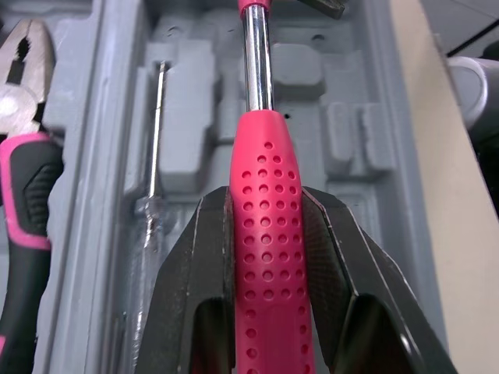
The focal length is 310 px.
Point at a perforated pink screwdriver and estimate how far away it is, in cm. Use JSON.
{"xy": [273, 303], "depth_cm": 8.0}
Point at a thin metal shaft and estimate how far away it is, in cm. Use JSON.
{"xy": [259, 91], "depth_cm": 11.5}
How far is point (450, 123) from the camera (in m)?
0.146
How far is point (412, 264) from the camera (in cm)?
10.1
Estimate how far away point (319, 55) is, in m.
0.126
